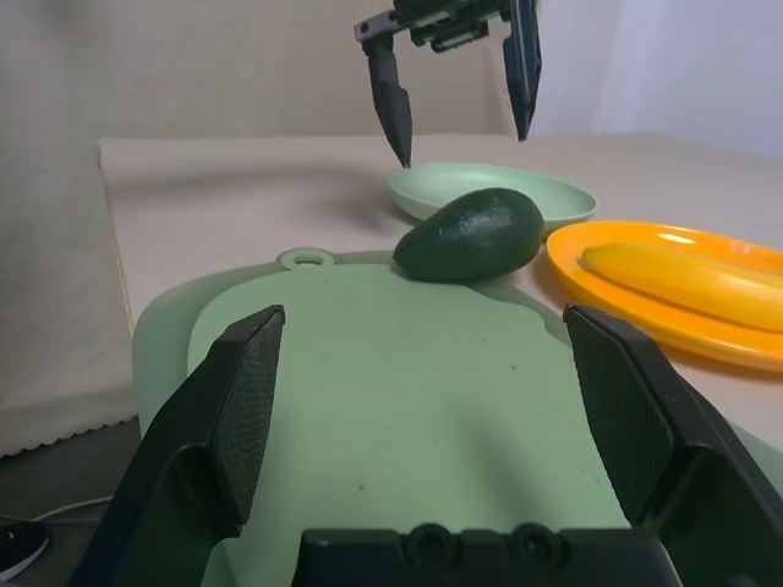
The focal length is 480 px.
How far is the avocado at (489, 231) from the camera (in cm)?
30.0
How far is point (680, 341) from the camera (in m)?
0.242
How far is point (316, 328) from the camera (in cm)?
23.2
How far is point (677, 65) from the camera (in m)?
1.059
